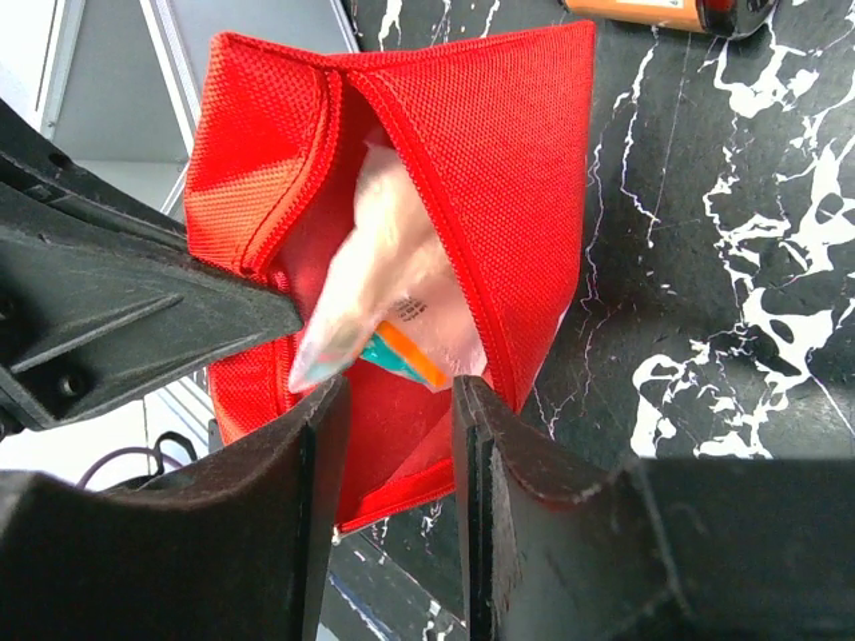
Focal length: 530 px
Question: Along the gripper's axis, how far is the red cloth at (482, 116) ahead of the jaws, in millimetres?
Answer: 45 mm

Question: Looking at the image, is the red cloth at (482, 116) situated on the gripper's left or right?
Answer: right

